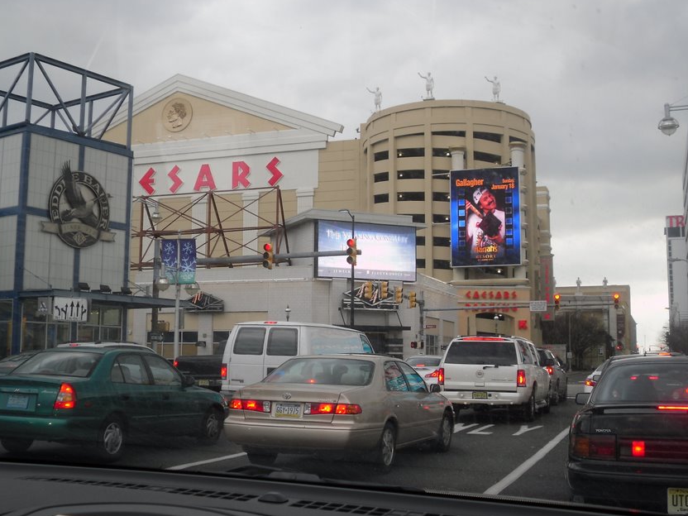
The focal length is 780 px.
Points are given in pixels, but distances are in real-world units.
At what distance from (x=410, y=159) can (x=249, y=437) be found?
72.7 m

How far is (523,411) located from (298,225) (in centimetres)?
4002

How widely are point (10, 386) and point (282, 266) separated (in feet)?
153

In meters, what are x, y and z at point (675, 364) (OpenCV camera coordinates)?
(2.88, 0.92, 6.85)

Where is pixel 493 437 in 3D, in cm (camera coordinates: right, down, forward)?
(210, 253, 1104)

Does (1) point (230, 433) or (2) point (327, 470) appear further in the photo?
(1) point (230, 433)

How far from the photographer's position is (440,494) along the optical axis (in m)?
2.83

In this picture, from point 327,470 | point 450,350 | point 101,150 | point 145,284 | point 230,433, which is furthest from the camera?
point 145,284

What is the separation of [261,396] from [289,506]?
17.3 feet

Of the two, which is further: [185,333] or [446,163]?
[446,163]

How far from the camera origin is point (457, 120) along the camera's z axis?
76.4 m

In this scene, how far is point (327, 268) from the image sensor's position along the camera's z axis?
52.1 m

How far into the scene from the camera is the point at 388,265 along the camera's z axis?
56258mm

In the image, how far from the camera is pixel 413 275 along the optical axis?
5725 cm

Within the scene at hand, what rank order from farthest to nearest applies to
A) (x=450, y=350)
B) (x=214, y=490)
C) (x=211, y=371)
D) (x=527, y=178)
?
(x=527, y=178) > (x=211, y=371) > (x=450, y=350) > (x=214, y=490)

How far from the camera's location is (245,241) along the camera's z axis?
76957mm

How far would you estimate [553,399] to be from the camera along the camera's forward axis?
75.4 ft

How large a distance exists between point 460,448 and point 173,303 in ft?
72.5

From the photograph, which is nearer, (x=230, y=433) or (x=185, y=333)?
(x=230, y=433)

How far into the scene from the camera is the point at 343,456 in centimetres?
641

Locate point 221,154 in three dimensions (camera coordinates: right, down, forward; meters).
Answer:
(-10.08, -8.52, 63.58)

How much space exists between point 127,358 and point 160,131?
112ft

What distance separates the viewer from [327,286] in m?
51.7
